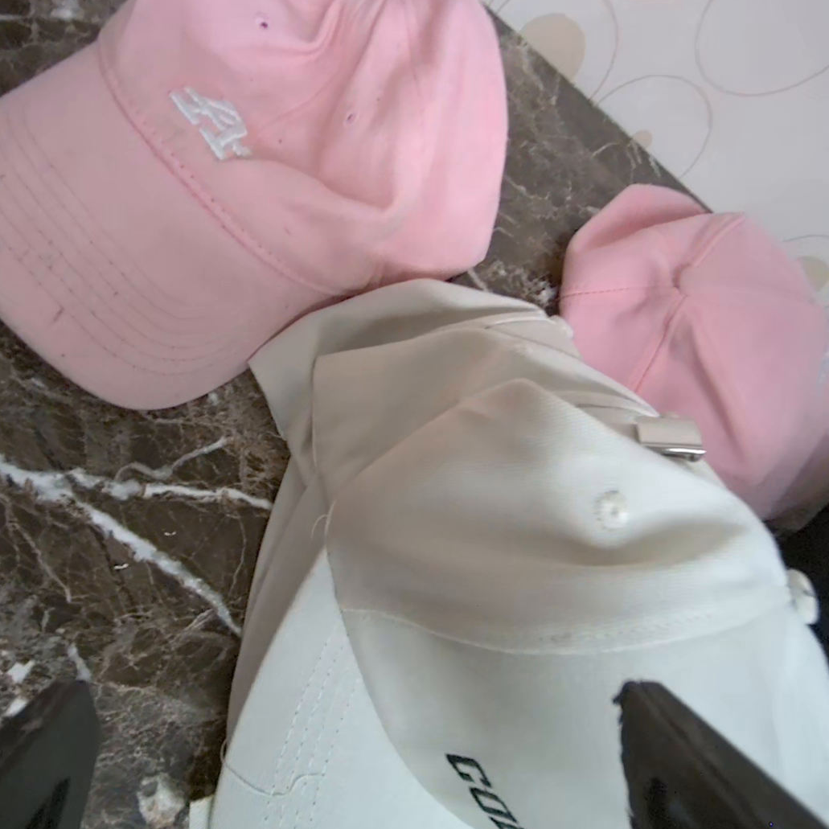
How far in front of the end effector tip, along its axis, is the cream-white cap lettered COLORADO in centimeters? No need to be exact. Return JSON. Answer: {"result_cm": 4}
what's the side-to-side gap from the fingers to the cream-white cap lettered COLORADO
(in centimeters) No need to be exact. Return JSON. Use signs: + is right. Answer: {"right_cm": 5}
